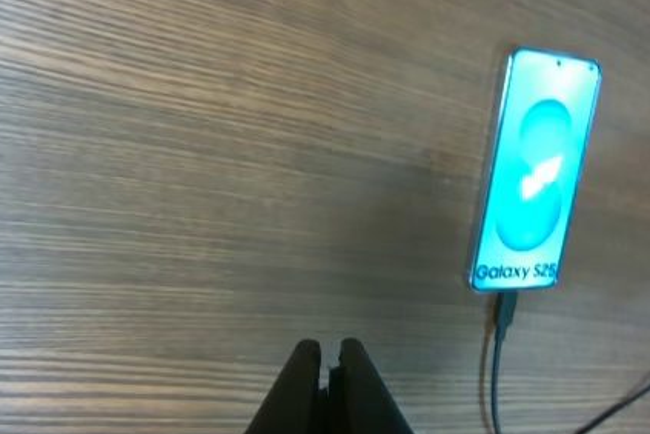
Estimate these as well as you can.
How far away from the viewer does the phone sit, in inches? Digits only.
11.3

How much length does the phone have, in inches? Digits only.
5.7

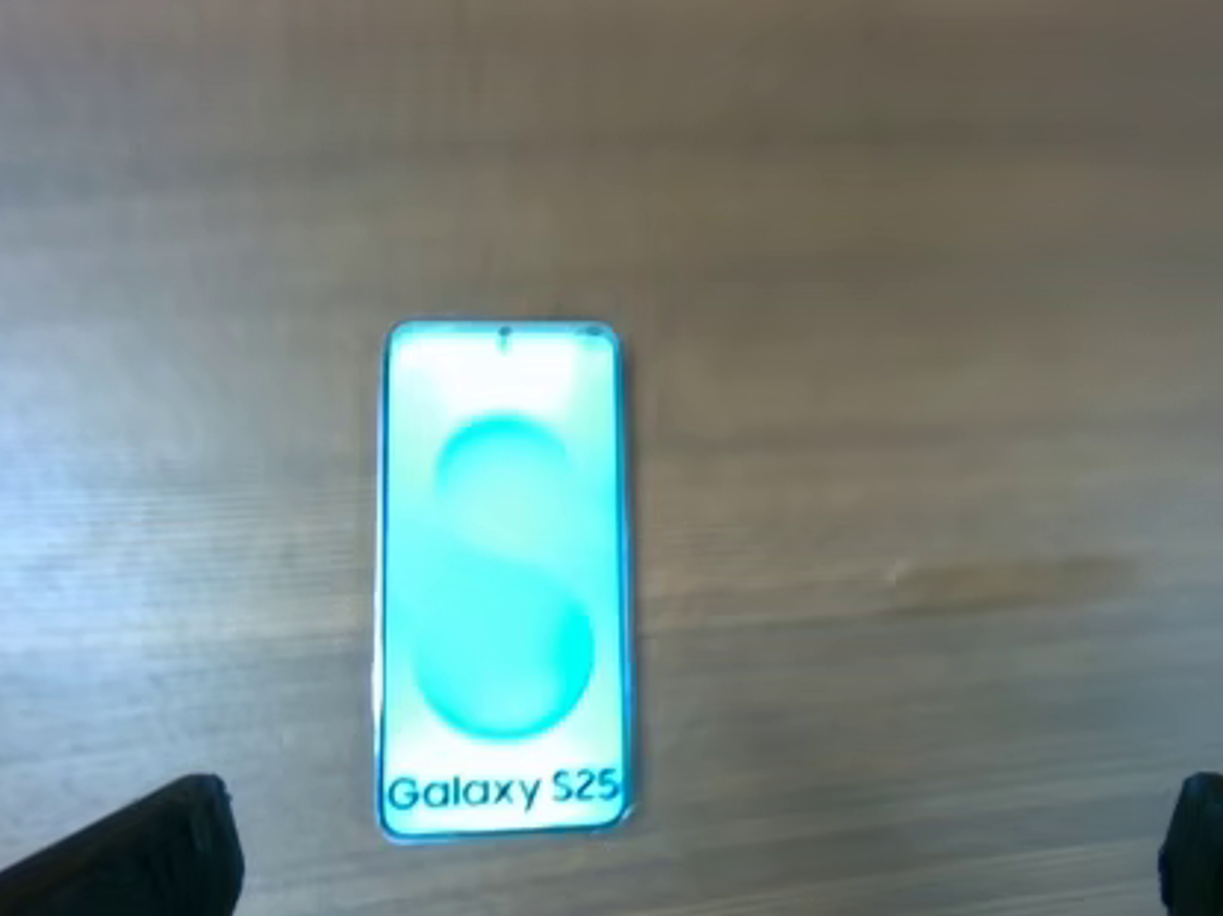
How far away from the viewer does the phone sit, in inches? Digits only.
10.7

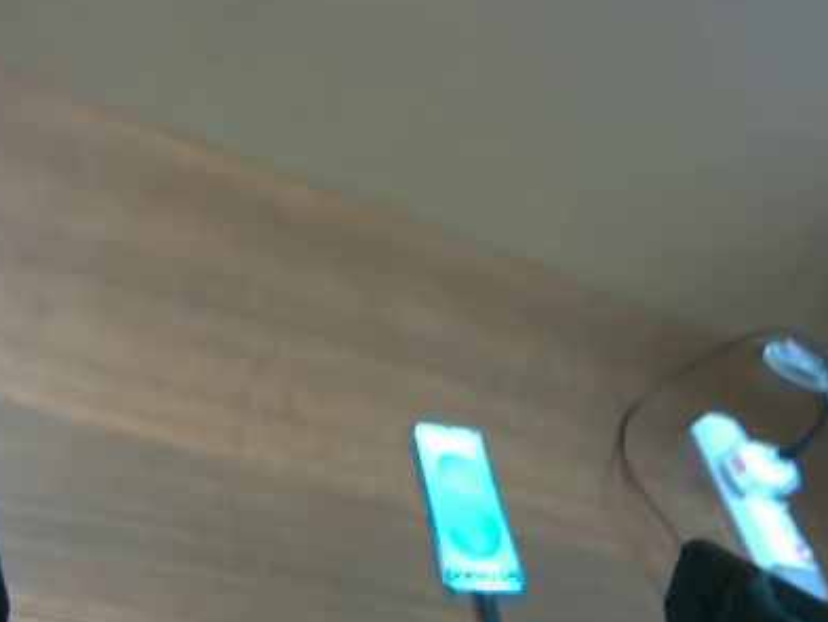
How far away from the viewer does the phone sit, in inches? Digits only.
21.1

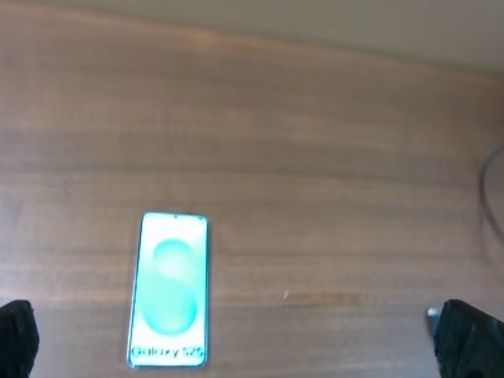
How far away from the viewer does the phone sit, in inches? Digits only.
15.2

